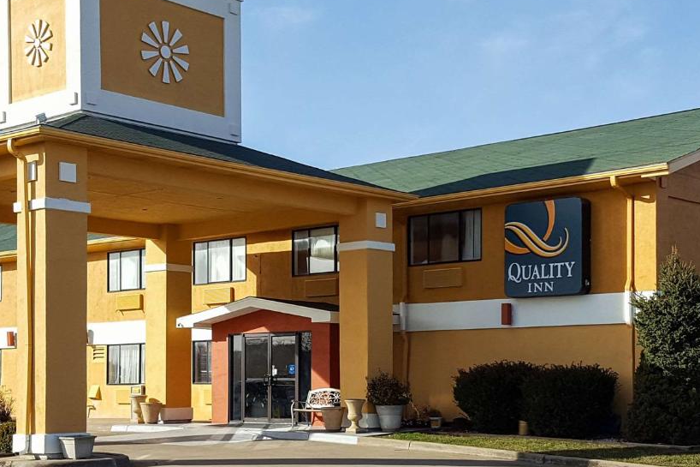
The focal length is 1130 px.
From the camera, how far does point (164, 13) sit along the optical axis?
2398 centimetres

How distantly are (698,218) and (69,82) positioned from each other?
1322cm

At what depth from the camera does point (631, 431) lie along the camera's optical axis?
21.4m

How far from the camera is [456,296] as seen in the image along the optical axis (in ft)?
84.2

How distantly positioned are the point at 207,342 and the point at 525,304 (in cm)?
972

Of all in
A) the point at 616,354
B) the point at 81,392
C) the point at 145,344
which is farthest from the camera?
the point at 145,344

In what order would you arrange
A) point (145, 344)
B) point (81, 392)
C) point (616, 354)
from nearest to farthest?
1. point (81, 392)
2. point (616, 354)
3. point (145, 344)

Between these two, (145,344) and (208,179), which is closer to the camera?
(208,179)

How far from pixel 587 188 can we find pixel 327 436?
7428 millimetres

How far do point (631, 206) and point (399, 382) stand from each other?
20.1ft

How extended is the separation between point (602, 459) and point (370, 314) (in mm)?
7073

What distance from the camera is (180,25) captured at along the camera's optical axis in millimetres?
24296

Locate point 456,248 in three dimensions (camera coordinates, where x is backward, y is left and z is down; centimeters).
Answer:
(-2590, -244, 33)

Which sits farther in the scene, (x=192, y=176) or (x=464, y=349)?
(x=464, y=349)

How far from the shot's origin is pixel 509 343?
2465 centimetres

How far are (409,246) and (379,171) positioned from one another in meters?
5.18

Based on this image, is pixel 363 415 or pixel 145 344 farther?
pixel 145 344

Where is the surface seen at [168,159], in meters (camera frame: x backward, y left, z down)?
(-20.29, 3.27, -1.32)

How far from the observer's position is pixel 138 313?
3347 cm

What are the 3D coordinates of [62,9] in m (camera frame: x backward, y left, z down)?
(-22.96, 5.85, -4.54)

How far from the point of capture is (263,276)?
29185mm

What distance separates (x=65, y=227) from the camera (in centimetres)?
1871

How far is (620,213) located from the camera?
23077 millimetres
